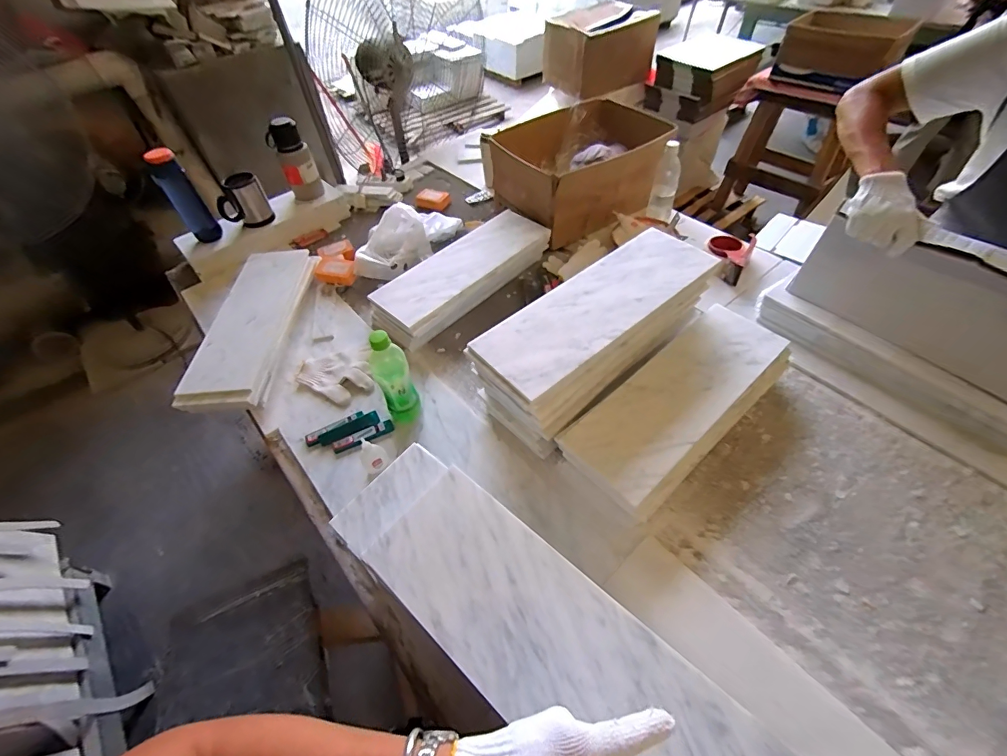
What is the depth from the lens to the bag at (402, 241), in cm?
113.3
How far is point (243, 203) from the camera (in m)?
1.116
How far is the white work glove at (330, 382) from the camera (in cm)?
89.4
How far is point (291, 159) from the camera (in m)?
1.170
